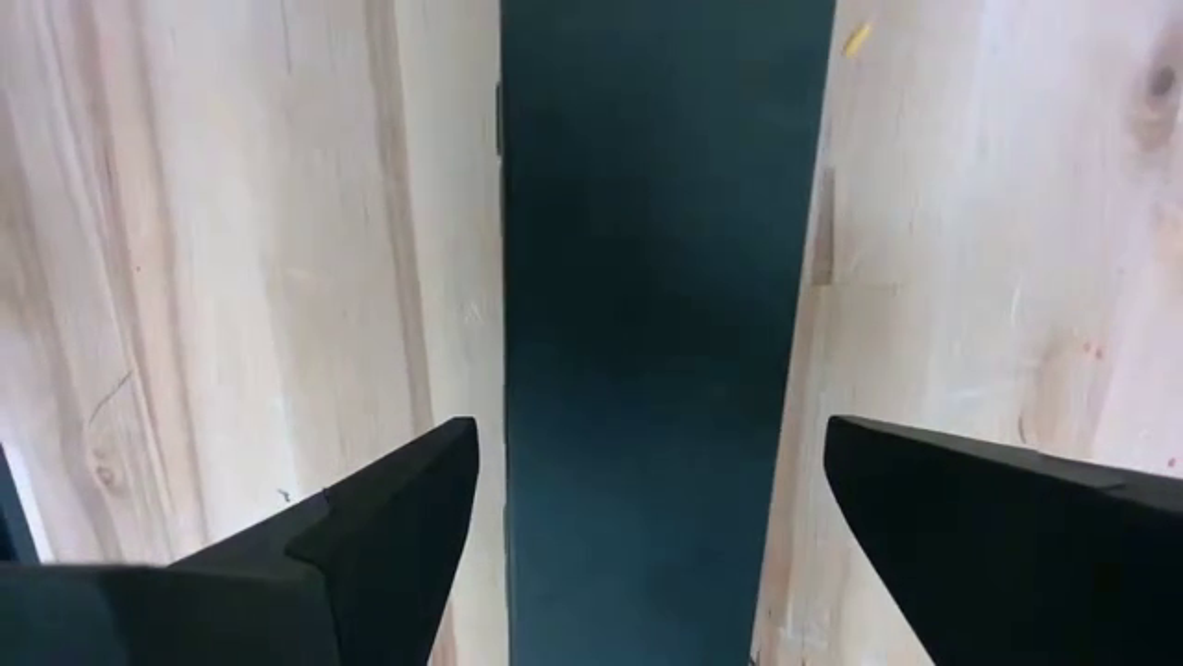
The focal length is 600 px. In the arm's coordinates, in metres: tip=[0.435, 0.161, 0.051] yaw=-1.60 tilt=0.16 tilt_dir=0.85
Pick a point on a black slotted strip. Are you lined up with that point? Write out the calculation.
Black slotted strip: at (658, 278)
Spot straight below the gripper: (652, 431)
Offset right in the image: about 0.001 m
Offset up in the image: about 0.029 m
Image right, in the arm's axes = (cos(yaw), sin(yaw)) = (cos(-1.60), sin(-1.60)) = (-0.029, -1.000)
Image up, in the arm's axes = (-sin(yaw), cos(yaw)) = (1.000, -0.029)
Move = offset right * image right + offset up * image up = 0.001 * (-0.029, -1.000) + 0.029 * (1.000, -0.029) = (0.029, -0.002) m
Goal = tip + move = (0.435, 0.161) + (0.029, -0.002) = (0.464, 0.159) m
Length of the move = sqrt(0.029^2 + (-0.002)^2) = 0.029 m
Lined up (within 0.02 m)? 0.029 >= 0.02, so no
